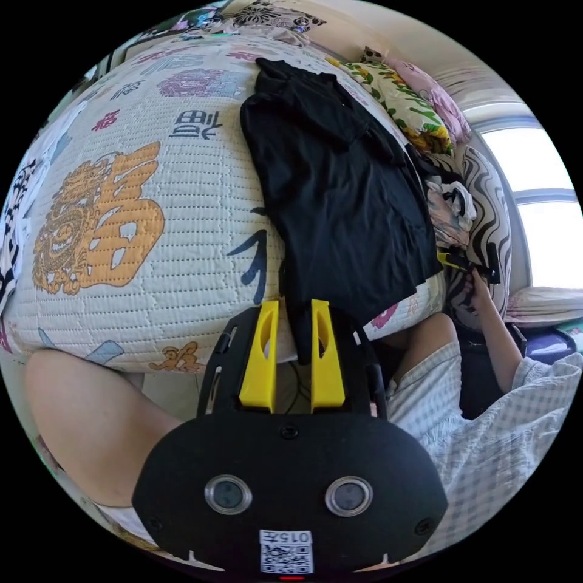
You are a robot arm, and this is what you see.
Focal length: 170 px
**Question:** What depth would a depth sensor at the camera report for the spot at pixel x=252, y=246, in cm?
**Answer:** 18.0

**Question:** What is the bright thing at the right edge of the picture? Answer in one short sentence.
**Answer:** It is a window with daylight coming through it.

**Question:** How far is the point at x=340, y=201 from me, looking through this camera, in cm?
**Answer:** 23.8

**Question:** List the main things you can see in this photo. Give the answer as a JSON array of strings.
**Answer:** ["quilted bedcover with colourful characters", "black garment", "gripper with yellow fingers", "second gripper held in a hand", "patterned pillows or cushions", "window", "person's bare legs", "checked clothing", "label with a QR code"]

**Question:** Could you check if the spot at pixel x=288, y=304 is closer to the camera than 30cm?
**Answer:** yep

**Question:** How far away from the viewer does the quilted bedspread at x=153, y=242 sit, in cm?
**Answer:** 12.7

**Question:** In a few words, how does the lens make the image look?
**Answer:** Round fisheye view with black corners

